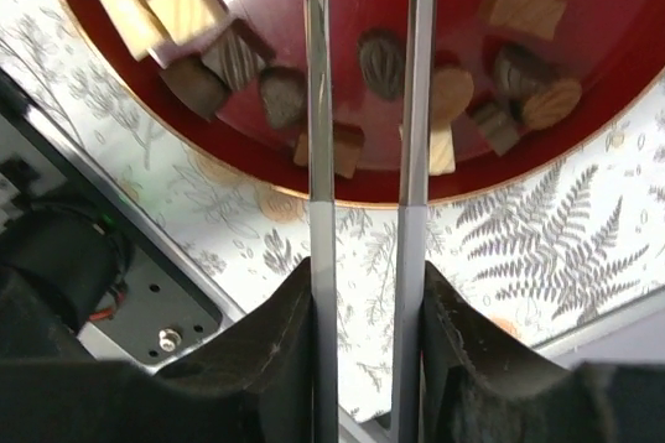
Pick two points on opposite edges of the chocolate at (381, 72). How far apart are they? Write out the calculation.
Actual size ≈ 3.1 cm
Edges: (381, 30), (381, 97)
Size in the image = 97 - 30 = 67 px
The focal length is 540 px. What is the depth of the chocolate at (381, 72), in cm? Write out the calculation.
Distance = focal length * actual size / size in the image = 540 * 3.1 / 67 = 25.0 cm
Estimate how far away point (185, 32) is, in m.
0.243
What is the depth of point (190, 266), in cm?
33.4
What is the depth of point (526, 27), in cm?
24.7
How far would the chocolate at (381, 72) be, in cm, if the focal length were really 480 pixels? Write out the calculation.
Distance = focal length * actual size / size in the image = 480 * 3.1 / 67 = 22.2 cm
